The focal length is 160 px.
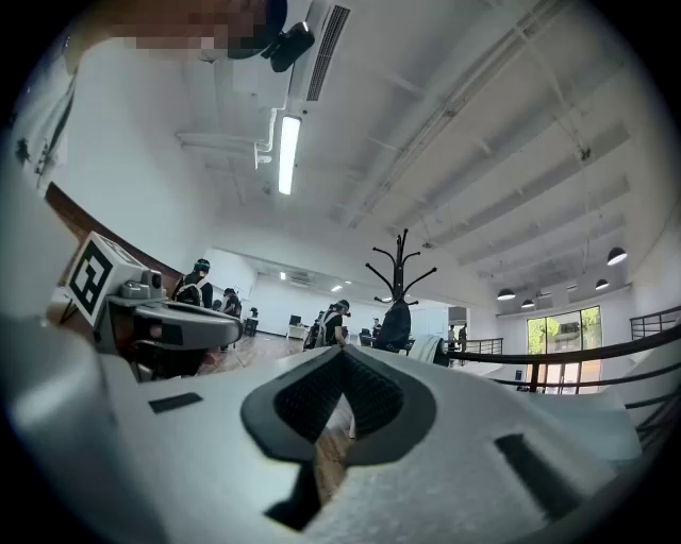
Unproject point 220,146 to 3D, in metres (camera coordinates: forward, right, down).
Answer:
(1.372, -1.453, -1.491)

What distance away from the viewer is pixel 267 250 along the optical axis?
3.211 m

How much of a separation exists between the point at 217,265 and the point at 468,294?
733.7 centimetres

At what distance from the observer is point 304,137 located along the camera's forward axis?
1.840m

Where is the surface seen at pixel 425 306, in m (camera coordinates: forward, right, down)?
(5.334, 3.016, 1.340)

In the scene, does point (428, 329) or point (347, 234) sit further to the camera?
point (428, 329)

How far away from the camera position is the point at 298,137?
4.700ft

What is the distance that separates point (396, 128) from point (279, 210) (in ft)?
9.155

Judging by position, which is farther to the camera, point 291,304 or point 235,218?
point 291,304

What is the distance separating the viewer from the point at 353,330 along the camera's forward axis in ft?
18.287

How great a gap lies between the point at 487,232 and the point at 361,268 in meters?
3.242

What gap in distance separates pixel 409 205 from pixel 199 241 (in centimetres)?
420.5

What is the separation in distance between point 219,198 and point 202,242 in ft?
3.290

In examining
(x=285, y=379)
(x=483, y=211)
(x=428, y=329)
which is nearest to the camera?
(x=285, y=379)

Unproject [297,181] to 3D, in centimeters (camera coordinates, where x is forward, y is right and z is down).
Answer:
(265.4, -80.0, -161.0)

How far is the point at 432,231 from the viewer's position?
3.548 m

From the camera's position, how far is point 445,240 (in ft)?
11.757

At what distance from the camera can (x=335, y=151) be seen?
2040 millimetres

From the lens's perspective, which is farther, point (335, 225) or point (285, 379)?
point (335, 225)

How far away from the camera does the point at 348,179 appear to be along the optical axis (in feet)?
8.269

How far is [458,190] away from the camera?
2.244 metres

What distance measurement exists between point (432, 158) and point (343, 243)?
2449mm

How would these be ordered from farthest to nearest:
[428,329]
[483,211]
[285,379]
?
[428,329]
[483,211]
[285,379]
